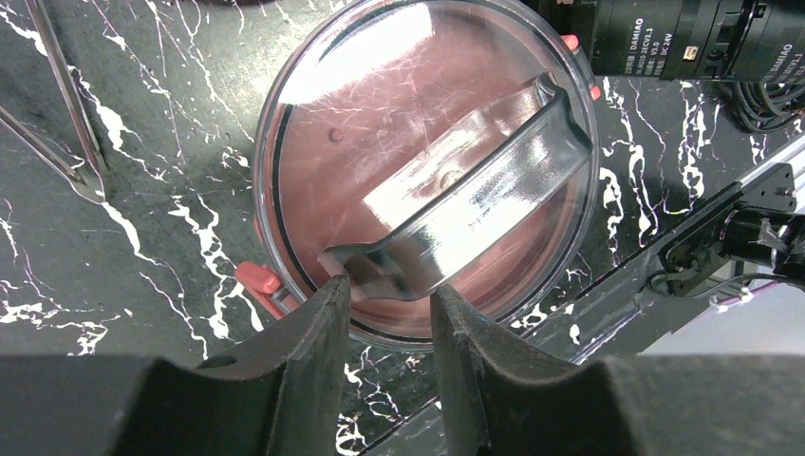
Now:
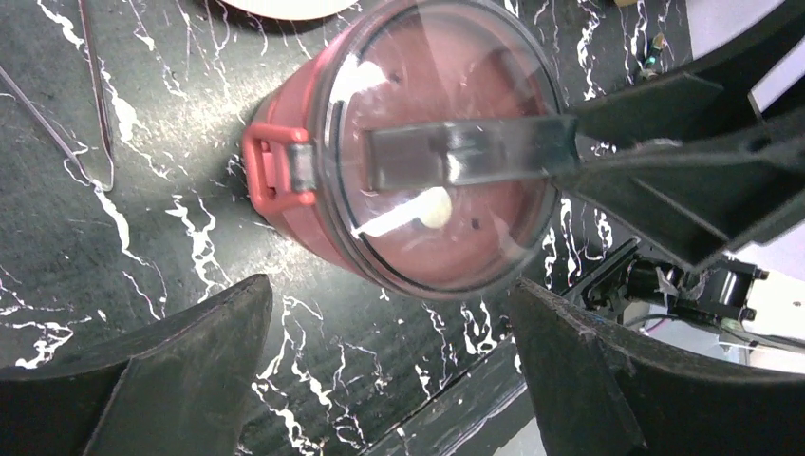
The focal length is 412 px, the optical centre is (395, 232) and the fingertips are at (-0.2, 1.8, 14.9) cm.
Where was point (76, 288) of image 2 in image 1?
[101, 291]
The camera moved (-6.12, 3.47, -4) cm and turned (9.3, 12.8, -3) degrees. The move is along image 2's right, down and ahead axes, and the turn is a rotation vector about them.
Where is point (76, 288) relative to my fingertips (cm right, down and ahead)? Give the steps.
Match in image 1: (101, 291)
Lens distortion: small
Corrected for the turn = (101, 291) rotated by (-9.3, -12.8, 3) degrees = (-91, 361)
Shift in x = -91 - 76 = -167 px
Pixels from centre = -91 - 395 = -486 px
Depth = (focal length × move right - pixels from centre × move ahead) / shift = (412 × (-6.12) - (-486) × (-4)) / (-167) = (-2521.44 - 1944) / (-167) = -4465.44 / (-167) = 26.7 cm
Right of the camera ≈ -21.0 cm
Down from the camera ≈ 3.7 cm
From the fingertips = (right, down, depth) - fingertips = (-21.0, 3.7, 26.7) - (-0.2, 1.8, 14.9) = (-20.8, 1.9, 11.8) cm
Between the fingers? no
